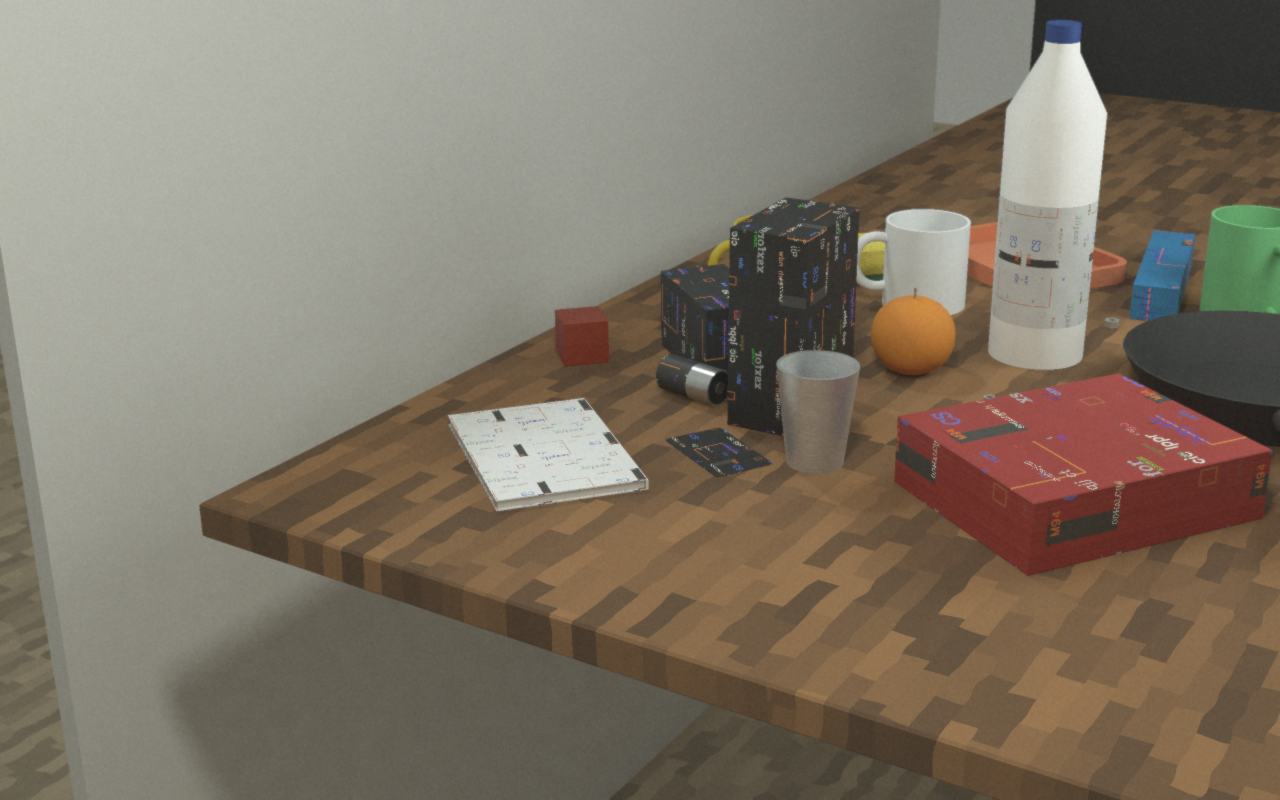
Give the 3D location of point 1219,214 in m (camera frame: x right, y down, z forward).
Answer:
(0.572, -0.183, 1.645)

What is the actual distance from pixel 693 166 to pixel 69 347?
1.020 metres

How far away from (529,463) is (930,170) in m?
1.078

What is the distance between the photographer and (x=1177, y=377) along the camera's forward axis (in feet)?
4.971

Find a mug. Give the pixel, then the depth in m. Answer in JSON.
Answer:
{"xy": [922, 257], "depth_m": 1.663}

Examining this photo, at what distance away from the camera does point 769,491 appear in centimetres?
130.7

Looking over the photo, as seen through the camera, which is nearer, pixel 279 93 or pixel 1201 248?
pixel 279 93

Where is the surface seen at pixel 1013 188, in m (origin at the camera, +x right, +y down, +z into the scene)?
(0.337, -0.191, 1.505)

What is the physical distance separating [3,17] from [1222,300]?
3.693ft

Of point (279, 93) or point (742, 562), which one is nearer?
point (742, 562)

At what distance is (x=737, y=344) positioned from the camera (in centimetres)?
139.8

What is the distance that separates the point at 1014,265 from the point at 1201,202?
66.9 cm

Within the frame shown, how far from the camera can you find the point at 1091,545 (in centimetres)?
118.9

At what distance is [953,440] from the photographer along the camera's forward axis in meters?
1.254

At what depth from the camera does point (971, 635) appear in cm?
109.9

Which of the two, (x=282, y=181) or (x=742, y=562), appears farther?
(x=282, y=181)

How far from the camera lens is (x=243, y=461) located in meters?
1.590

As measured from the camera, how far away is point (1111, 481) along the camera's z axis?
1.184 metres
